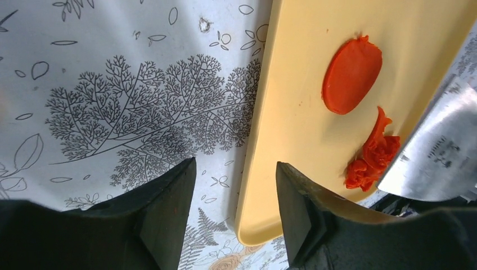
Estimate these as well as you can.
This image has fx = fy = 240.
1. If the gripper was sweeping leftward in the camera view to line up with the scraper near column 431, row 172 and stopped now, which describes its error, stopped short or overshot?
Overshot.
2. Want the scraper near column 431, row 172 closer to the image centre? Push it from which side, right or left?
Right.
